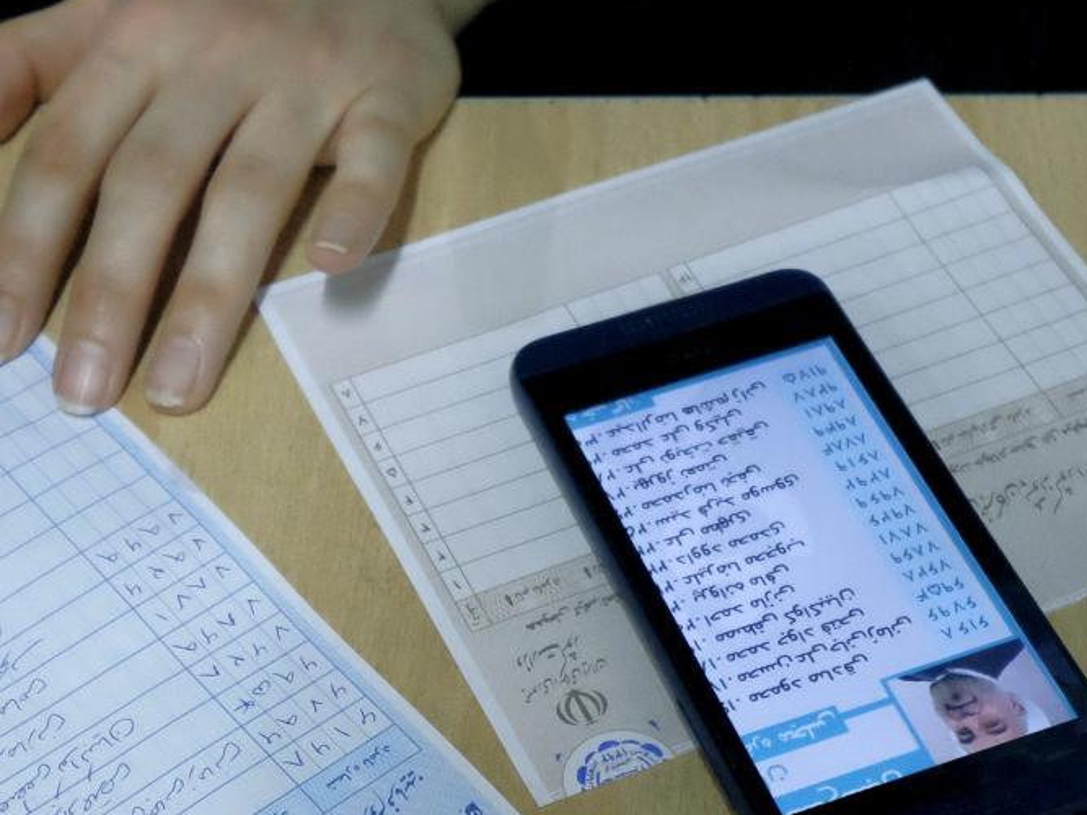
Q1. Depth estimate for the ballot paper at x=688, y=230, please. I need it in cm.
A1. 41.8 centimeters

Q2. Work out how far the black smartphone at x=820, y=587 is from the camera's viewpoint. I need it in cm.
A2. 35.8 centimeters

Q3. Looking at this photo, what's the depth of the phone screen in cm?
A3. 36.0 centimeters

